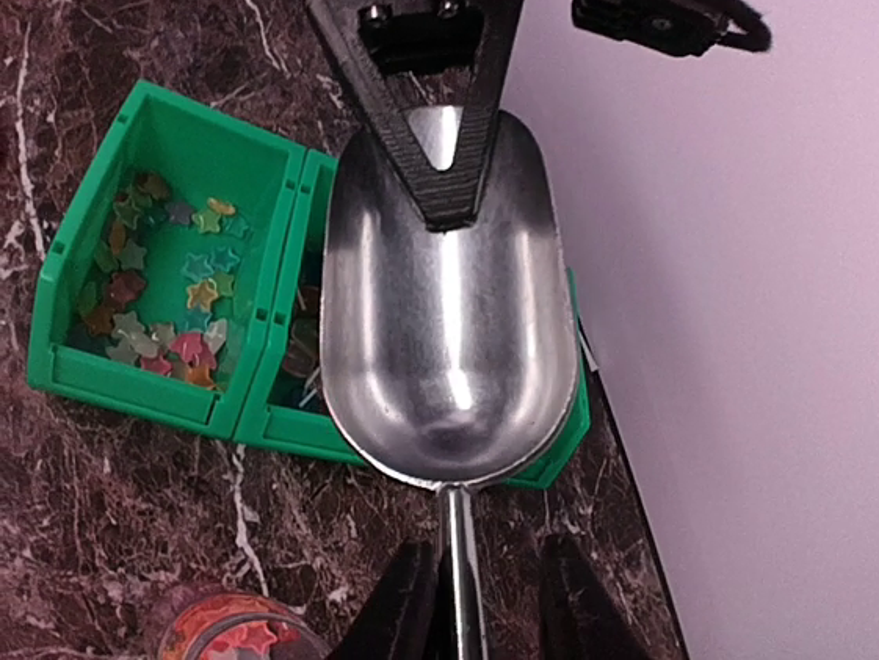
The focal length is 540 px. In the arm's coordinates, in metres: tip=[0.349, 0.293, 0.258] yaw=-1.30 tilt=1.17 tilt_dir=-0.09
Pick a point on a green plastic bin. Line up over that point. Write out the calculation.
Green plastic bin: pixel (207, 154)
Where the gripper would land: (213, 563)
Offset right in the image ≈ -0.075 m
Offset up in the image ≈ 0.231 m
Image right, in the arm's axes = (cos(yaw), sin(yaw)) = (cos(-1.30), sin(-1.30)) = (0.267, -0.964)
Image up, in the arm's axes = (-sin(yaw), cos(yaw)) = (0.964, 0.267)
Move = offset right * image right + offset up * image up = -0.075 * (0.267, -0.964) + 0.231 * (0.964, 0.267) = (0.203, 0.134) m
New position = tip + move = (0.349, 0.293) + (0.203, 0.134) = (0.552, 0.427) m
Distance to move = sqrt(0.203^2 + 0.134^2) = 0.243 m
Lined up before moving (within 0.02 m)? 0.243 >= 0.02, so no
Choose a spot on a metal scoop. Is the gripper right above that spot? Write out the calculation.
Metal scoop: pixel (450, 337)
Where the gripper would land: (213, 563)
Offset right in the image ≈ 0.005 m
Offset up in the image ≈ 0.059 m
Image right, in the arm's axes = (cos(yaw), sin(yaw)) = (cos(-1.30), sin(-1.30)) = (0.267, -0.964)
Image up, in the arm's axes = (-sin(yaw), cos(yaw)) = (0.964, 0.267)
Move = offset right * image right + offset up * image up = 0.005 * (0.267, -0.964) + 0.059 * (0.964, 0.267) = (0.058, 0.011) m
New position = tip + move = (0.349, 0.293) + (0.058, 0.011) = (0.407, 0.304) m
Distance to move = sqrt(0.058^2 + 0.011^2) = 0.059 m
Lined up (within 0.02 m)? 0.059 >= 0.02, so no
